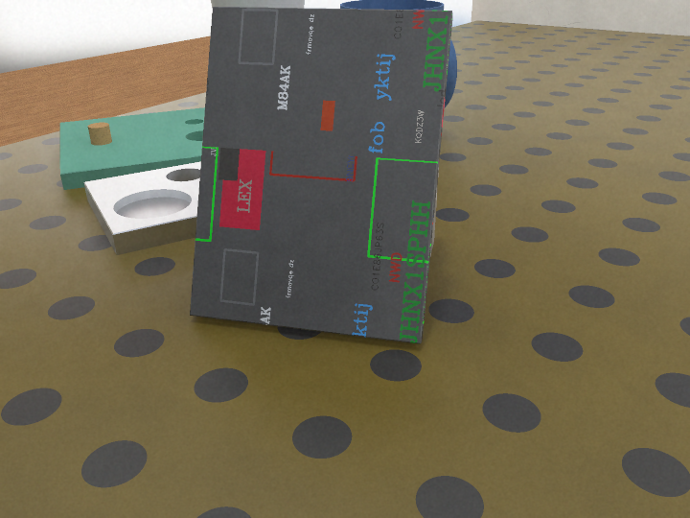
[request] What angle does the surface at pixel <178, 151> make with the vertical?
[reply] 90°
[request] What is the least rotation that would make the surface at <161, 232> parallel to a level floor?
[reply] 90°
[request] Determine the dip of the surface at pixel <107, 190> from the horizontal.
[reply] 0°
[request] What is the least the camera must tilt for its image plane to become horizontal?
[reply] 62°
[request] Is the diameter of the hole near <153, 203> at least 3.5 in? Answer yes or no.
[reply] No
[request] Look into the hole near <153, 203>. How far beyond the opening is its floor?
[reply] 0.2 in
